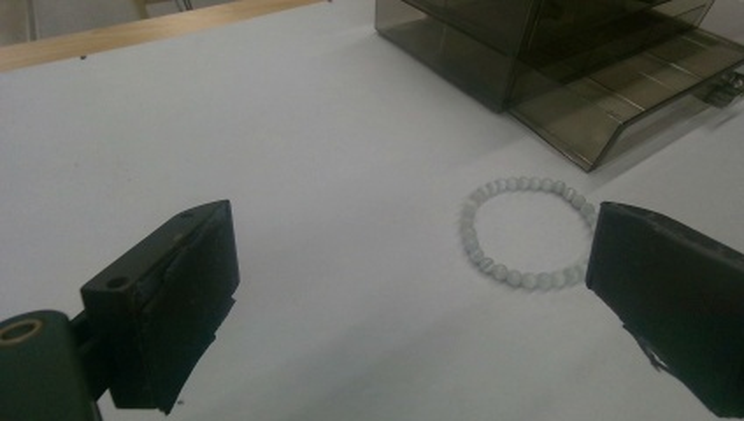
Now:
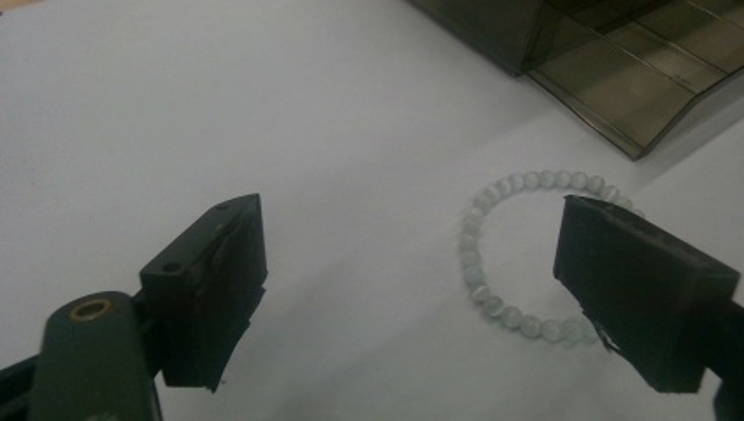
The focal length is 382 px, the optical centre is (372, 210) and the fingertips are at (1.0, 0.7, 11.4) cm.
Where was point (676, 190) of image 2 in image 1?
[618, 192]
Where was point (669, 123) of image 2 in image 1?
[607, 144]
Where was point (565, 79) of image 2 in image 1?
[536, 116]
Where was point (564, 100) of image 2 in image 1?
[535, 130]
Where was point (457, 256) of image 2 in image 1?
[458, 235]
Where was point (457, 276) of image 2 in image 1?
[459, 246]
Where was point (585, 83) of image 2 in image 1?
[551, 118]
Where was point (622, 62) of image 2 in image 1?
[579, 105]
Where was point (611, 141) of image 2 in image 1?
[570, 159]
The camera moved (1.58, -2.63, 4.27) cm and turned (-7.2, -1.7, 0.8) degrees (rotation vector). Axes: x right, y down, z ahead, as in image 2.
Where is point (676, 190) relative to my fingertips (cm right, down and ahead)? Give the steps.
In image 1: (618, 192)
Lens distortion: small
Corrected for the turn = (618, 192) rotated by (7.2, 1.7, -0.8) degrees = (638, 139)
Shift in y = 139 - 190 = -51 px
Pixels from centre = 139 - 210 = -71 px
Depth = (focal length * move down - pixels from centre * move ahead) / shift = (382 * (-2.63) - (-71) * 4.27) / (-51) = (-1004.66 - (-303.17)) / (-51) = -701.49 / (-51) = 13.8 cm
Right of the camera = (x - centre x) * depth / focal length = (676 - 372) * 13.8 / 382 = 11.0 cm
Down from the camera = (y - centre y) * depth / focal length = (190 - 210) * 13.8 / 382 = -0.7 cm
From the fingertips = (right, down, depth) - fingertips = (11.0, -0.7, 13.8) - (1.0, 0.7, 11.4) = (10.0, -1.4, 2.4) cm
Between the fingers? no
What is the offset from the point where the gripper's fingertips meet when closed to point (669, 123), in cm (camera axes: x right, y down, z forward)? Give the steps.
In image 1: (607, 144)
Lens distortion: small
Corrected for the turn = (607, 144) rotated by (7.2, 1.7, -0.8) degrees = (629, 88)
Shift in x = 629 - 669 = -40 px
Pixels from centre = 629 - 372 = 257 px
Depth = (focal length * move right - pixels from centre * move ahead) / shift = (382 * 1.58 - 257 * 4.27) / (-40) = (603.56 - 1097.39) / (-40) = -493.83 / (-40) = 12.3 cm
Right of the camera: about 9.7 cm
Down from the camera: about -2.9 cm
From the fingertips = (right, down, depth) - fingertips = (9.7, -2.9, 12.3) - (1.0, 0.7, 11.4) = (8.7, -3.6, 0.9) cm
Between the fingers? no
